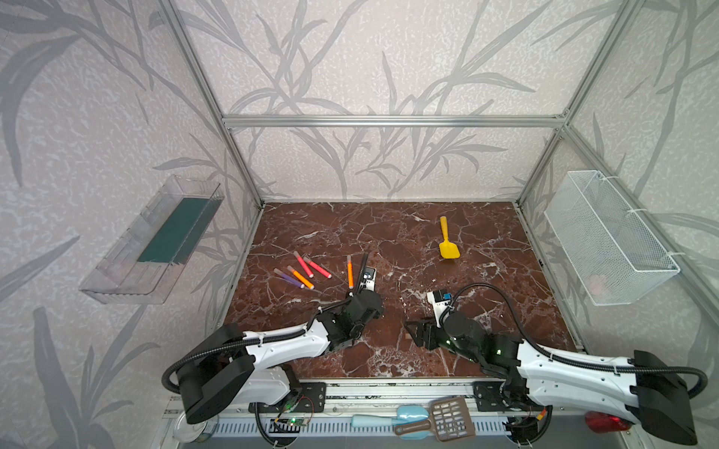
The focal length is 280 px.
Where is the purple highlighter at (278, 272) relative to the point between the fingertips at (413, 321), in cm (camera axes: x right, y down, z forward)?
-46.4, -10.5, 21.4
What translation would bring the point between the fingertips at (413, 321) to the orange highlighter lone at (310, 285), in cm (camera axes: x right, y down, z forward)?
-33.7, -6.4, 17.7
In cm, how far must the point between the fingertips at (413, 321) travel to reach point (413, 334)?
6.0
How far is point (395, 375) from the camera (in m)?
0.791
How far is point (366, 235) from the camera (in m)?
1.121
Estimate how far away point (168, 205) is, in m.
0.752
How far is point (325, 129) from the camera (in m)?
1.015
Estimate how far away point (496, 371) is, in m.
0.569
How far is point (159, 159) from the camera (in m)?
0.719
